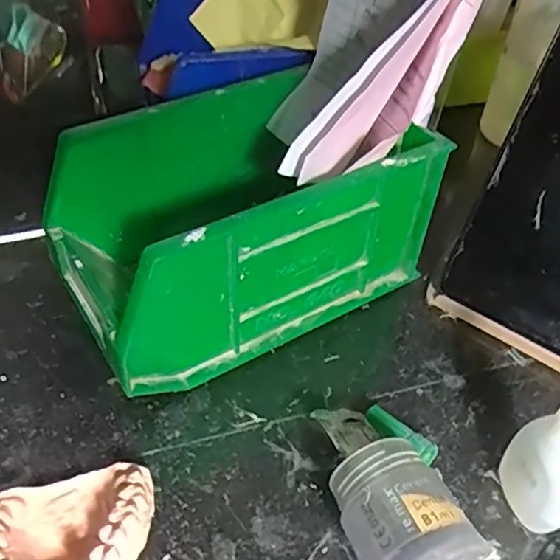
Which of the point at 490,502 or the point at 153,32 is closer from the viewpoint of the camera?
the point at 490,502

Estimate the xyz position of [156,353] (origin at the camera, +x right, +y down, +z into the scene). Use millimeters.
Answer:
(-54, 32, 256)

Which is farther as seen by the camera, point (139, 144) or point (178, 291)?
point (139, 144)

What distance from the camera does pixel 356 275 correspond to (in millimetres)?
306

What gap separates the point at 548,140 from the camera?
0.274m

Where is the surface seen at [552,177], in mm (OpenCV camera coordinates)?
(125, -47, 275)

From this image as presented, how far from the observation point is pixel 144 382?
0.260 m

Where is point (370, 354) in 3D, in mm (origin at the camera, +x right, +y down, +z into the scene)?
(45, 37, 297)

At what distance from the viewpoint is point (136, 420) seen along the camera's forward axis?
26.6 centimetres

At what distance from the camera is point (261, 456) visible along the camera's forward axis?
254mm

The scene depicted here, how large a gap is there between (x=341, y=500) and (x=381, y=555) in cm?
2.6

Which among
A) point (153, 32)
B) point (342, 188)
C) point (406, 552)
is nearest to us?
point (406, 552)

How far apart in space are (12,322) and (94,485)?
0.115m

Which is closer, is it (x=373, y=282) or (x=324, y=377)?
(x=324, y=377)

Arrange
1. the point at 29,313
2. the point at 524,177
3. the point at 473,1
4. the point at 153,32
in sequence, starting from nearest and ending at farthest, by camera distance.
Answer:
1. the point at 473,1
2. the point at 524,177
3. the point at 29,313
4. the point at 153,32

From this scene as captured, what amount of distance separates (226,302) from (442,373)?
0.113 m

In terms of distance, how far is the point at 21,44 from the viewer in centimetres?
123.3

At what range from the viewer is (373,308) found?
317mm

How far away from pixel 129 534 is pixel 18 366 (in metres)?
0.119

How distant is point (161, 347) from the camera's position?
10.05 inches

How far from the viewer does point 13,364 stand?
28.8 cm

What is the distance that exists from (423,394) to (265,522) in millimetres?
97

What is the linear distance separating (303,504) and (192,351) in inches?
3.23
